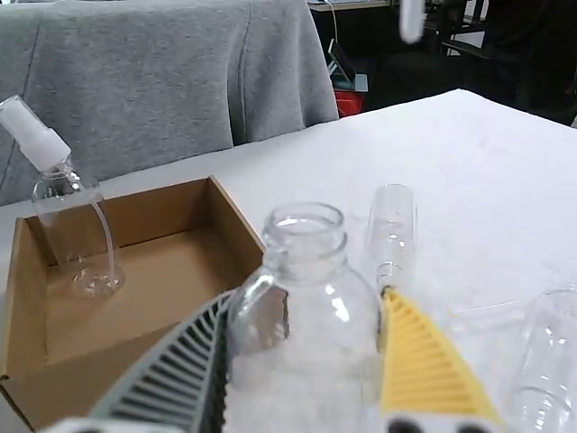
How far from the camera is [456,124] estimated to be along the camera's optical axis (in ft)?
2.18

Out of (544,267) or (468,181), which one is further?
(468,181)

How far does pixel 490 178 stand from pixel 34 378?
0.52 metres

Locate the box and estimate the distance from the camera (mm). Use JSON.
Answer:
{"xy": [152, 270], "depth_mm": 412}

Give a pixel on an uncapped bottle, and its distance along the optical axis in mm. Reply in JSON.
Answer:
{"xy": [391, 226], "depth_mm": 435}

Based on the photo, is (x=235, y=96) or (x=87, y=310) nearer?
(x=87, y=310)

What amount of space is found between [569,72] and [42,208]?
1.62 m

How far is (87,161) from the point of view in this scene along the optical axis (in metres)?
0.53

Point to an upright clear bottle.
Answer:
(306, 234)

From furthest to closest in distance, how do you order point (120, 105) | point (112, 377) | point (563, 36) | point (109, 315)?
point (563, 36)
point (120, 105)
point (109, 315)
point (112, 377)

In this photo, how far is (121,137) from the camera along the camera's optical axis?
0.53 m

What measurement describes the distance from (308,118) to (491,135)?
0.935 ft

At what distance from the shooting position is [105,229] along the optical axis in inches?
14.57

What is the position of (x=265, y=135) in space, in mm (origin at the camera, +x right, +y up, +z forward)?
(-38, 131, 639)

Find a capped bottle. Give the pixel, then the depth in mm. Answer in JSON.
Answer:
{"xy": [77, 226], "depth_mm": 355}

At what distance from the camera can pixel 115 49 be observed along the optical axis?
476 mm

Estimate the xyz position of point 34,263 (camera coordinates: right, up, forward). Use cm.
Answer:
(-24.0, -4.2, 38.5)

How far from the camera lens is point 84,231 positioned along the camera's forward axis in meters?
0.36

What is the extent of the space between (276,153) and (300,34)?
179mm

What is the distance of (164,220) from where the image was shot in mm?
445

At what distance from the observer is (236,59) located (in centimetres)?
55.4
